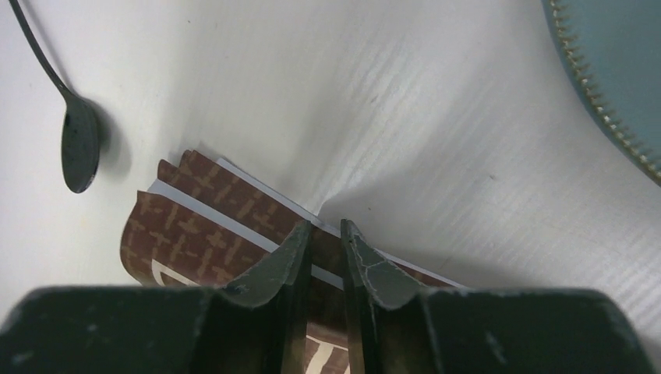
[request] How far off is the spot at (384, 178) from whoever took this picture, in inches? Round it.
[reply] About 6 in from the camera.
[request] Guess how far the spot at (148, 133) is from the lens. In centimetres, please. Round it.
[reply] It's 18 cm away.
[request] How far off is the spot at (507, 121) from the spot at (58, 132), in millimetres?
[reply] 248 mm or so.
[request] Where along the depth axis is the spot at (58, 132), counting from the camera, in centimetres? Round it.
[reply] It's about 21 cm away.
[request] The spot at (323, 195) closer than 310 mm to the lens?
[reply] Yes.
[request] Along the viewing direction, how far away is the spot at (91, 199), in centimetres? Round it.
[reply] That's 21 cm.
